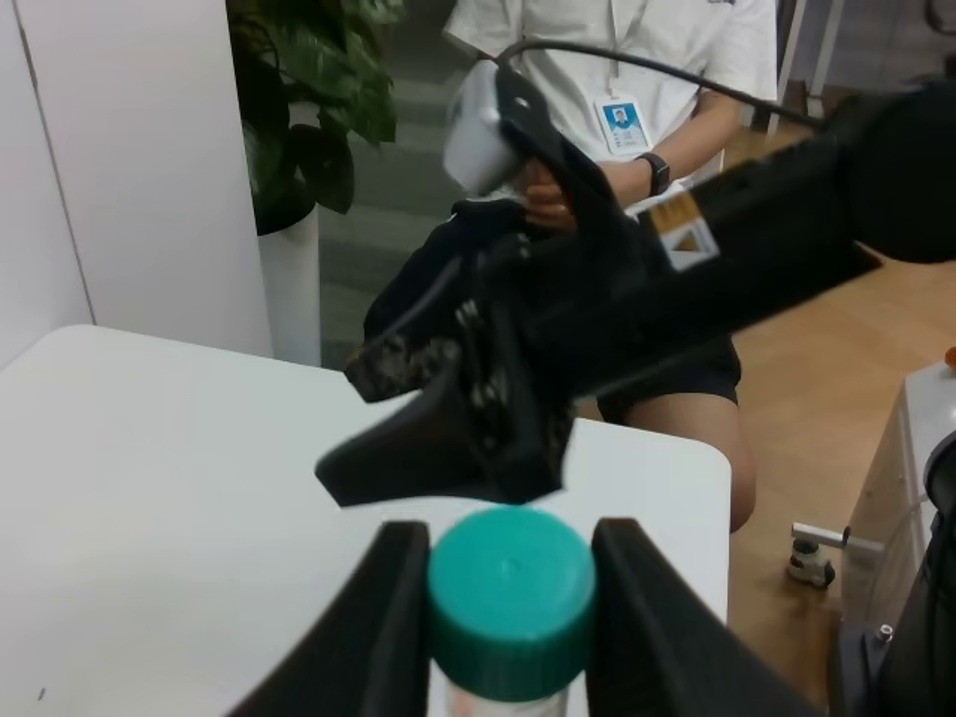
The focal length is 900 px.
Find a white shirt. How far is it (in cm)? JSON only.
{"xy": [722, 41], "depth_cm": 114.3}
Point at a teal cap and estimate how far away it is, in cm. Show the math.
Location: (513, 581)
Edges: (430, 604), (593, 604)
Size in the image = 593 - 430 = 163 px
Real size ≈ 1.8 cm
Distance from the camera = focal length * real size / size in the image = 900 * 1.8 / 163 = 9.9 cm
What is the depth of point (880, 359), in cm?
205.6
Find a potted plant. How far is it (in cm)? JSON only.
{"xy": [303, 53], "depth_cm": 116.7}
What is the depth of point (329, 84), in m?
1.177
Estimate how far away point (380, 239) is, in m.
2.064
